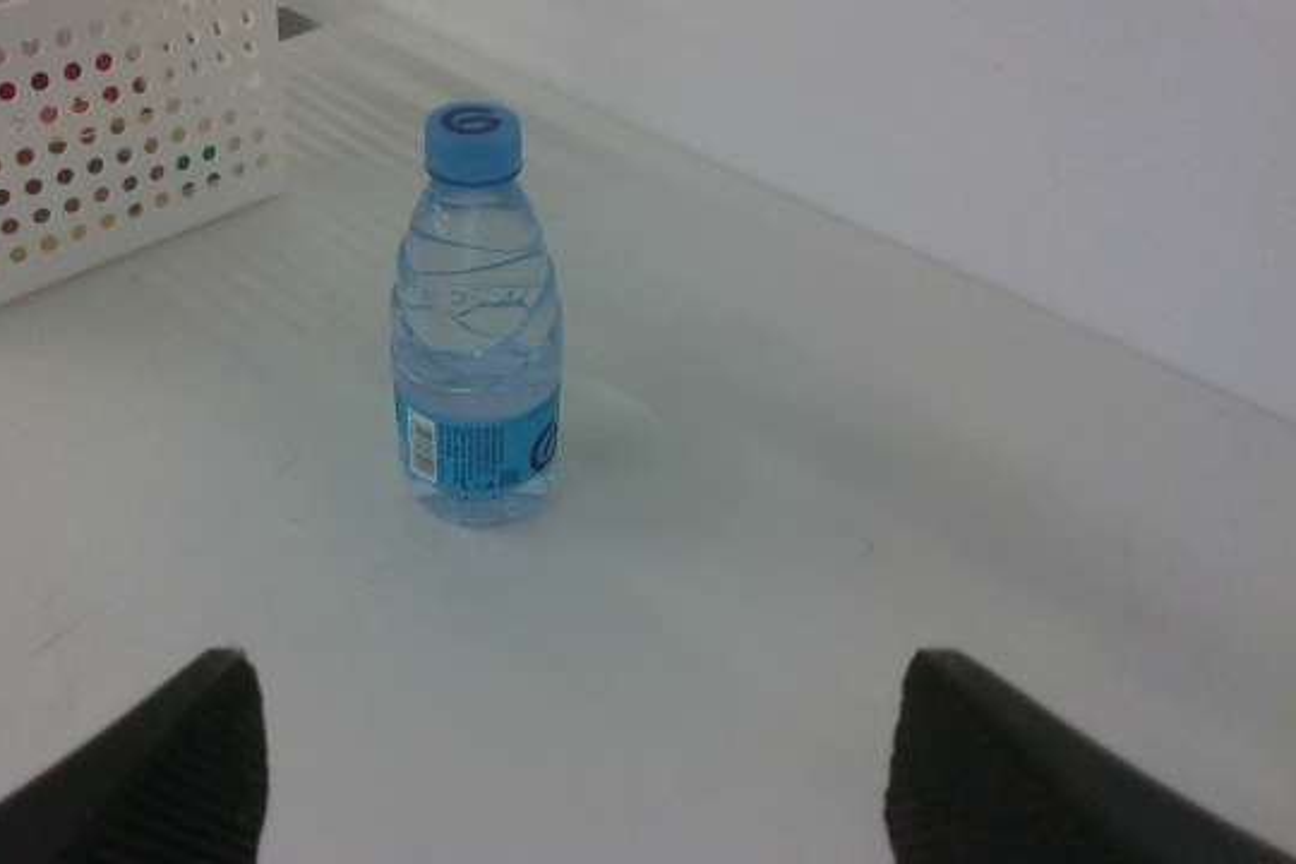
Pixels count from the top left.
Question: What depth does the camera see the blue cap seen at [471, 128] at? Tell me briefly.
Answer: Roughly 13.5 in from the viewpoint.

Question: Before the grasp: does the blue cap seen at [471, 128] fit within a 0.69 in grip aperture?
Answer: nope

